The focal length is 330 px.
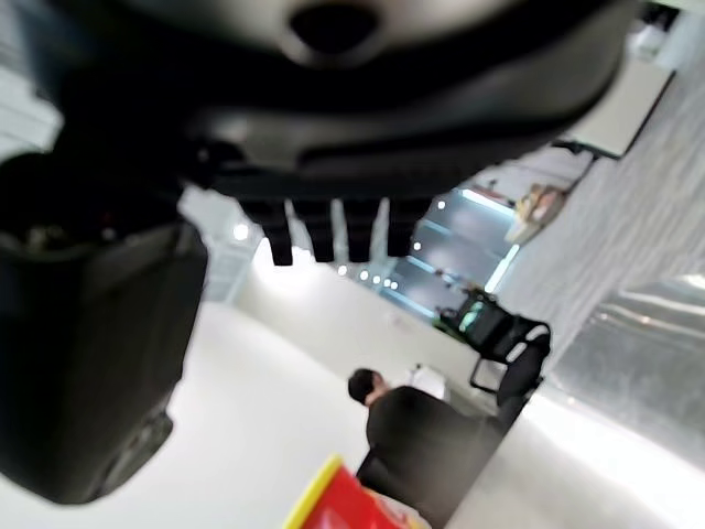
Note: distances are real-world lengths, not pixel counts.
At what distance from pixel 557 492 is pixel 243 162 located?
0.411 m

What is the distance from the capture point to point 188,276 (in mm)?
67

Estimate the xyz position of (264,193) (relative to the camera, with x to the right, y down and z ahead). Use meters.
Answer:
(-0.018, -0.018, 0.076)

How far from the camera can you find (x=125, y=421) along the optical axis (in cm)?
7.0

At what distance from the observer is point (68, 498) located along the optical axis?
69 mm

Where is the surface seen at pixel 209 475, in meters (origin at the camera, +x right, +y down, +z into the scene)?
(-0.483, 0.731, 1.209)

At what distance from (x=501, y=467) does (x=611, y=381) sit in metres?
0.222

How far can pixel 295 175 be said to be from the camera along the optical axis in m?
0.066

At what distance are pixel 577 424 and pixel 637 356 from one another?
9.4 centimetres

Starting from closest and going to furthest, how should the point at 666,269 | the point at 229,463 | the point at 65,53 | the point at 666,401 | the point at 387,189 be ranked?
the point at 65,53 < the point at 387,189 < the point at 666,401 < the point at 229,463 < the point at 666,269

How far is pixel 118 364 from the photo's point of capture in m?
0.062

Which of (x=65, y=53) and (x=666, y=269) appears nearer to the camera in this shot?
(x=65, y=53)

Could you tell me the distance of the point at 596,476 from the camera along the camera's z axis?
10.87 inches

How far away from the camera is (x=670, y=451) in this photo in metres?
0.218

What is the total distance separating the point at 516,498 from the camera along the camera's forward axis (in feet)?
1.257

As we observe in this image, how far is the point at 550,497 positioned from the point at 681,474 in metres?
0.156

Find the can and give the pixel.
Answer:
[337, 501]

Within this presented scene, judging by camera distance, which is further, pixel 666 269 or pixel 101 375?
pixel 666 269
